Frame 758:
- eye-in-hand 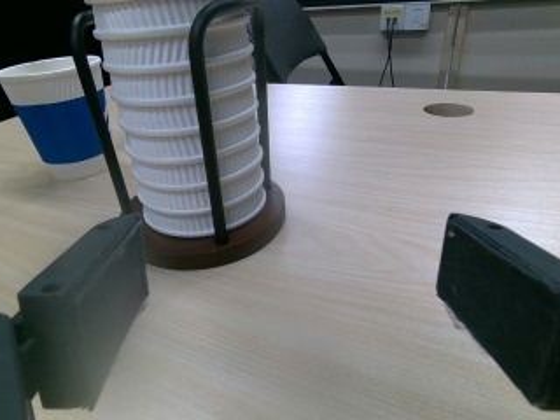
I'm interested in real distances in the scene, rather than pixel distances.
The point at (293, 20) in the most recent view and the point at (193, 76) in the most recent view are 38.4 inches apart.
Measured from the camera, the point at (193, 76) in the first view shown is 6.3 inches away.
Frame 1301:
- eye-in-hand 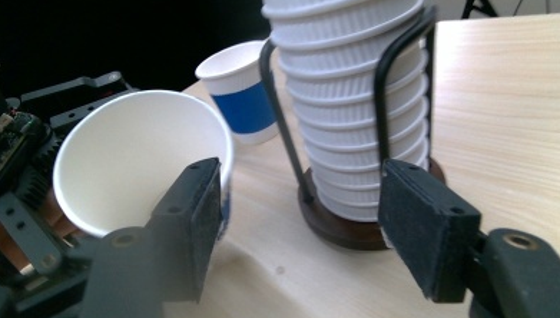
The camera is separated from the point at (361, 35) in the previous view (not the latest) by 60.4 inches.
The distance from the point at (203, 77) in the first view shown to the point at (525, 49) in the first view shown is 62.1 inches.
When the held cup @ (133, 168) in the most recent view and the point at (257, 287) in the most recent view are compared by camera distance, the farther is the point at (257, 287) in the most recent view.
